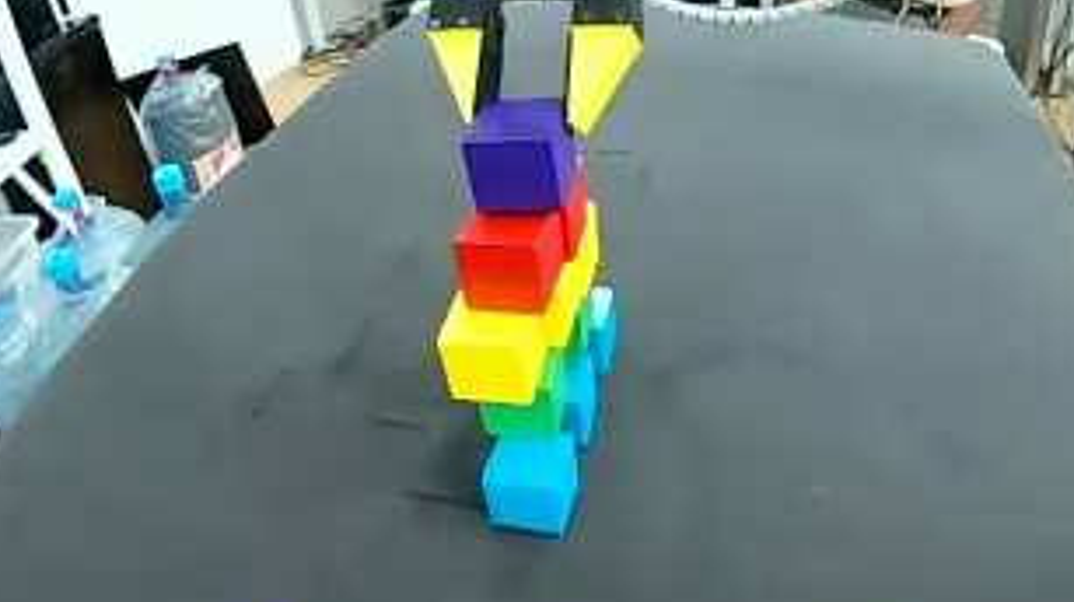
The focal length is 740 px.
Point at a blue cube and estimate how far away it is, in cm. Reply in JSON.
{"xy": [526, 470], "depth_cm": 28.4}
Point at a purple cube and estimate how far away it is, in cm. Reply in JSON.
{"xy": [519, 148], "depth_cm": 22.7}
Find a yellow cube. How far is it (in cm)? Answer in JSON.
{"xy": [488, 348], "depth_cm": 25.2}
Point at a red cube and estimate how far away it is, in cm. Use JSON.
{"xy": [512, 253], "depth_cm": 24.0}
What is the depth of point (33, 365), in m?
1.058
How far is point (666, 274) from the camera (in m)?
0.409
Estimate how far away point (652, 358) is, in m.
0.364
